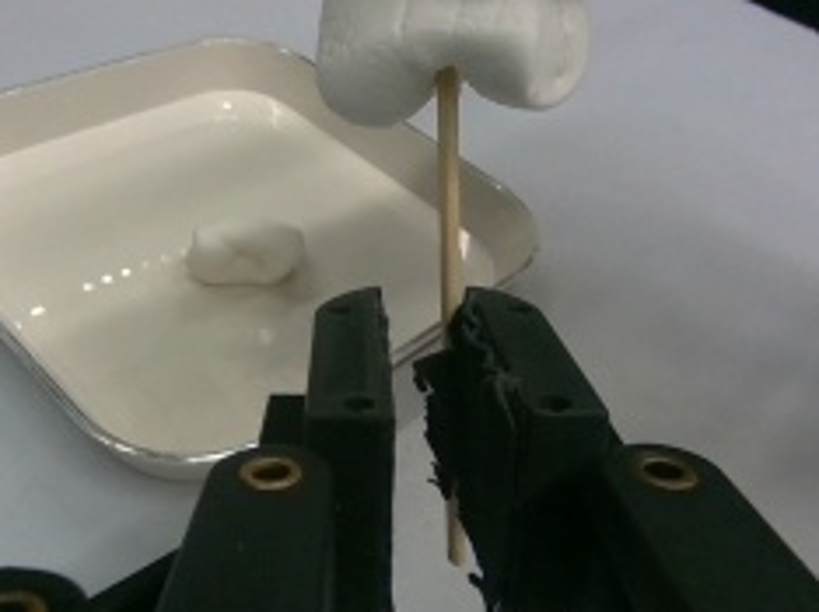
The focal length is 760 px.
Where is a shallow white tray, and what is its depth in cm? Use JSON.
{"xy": [57, 180], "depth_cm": 23.7}
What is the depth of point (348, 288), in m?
0.224
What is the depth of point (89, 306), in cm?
20.3
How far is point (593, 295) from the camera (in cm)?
24.2
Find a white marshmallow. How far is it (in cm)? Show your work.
Position in the image: (243, 250)
Endpoints: (187, 251), (302, 251)
Size in the image = 302 - 187 = 115 px
True size ≈ 3.3 cm
Distance from the camera = focal length * true size / size in the image = 760 * 3.3 / 115 = 21.8 cm
